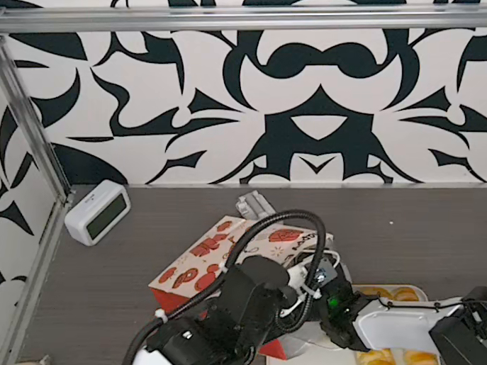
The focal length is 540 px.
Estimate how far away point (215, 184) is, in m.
1.26
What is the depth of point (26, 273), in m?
1.14
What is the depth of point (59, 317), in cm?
103.1
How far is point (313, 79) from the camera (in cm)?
106.6
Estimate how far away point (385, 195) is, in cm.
126.4
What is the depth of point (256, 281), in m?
0.56
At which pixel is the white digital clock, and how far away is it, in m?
(98, 210), 1.089 m
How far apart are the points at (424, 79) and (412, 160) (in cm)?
21.0
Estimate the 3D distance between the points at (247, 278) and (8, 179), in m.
0.75
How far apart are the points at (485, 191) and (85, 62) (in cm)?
91.1
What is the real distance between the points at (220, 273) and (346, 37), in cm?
61.3
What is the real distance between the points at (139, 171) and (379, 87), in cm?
57.4
